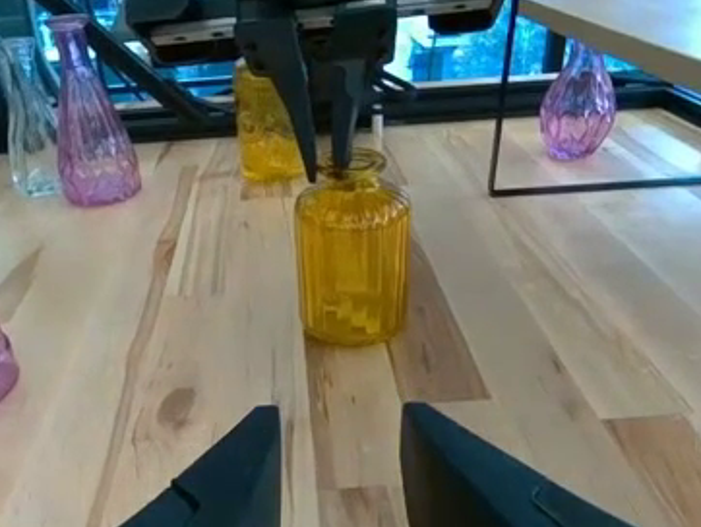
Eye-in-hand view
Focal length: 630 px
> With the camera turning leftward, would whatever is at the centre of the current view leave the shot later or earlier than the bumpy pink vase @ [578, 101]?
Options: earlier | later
later
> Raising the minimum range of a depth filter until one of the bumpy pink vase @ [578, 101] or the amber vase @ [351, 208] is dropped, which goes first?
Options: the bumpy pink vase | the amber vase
the amber vase
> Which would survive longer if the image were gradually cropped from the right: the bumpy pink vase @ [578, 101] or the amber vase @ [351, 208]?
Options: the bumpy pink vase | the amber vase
the amber vase
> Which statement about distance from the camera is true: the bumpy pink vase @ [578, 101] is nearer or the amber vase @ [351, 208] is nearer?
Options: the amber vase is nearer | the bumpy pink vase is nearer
the amber vase is nearer
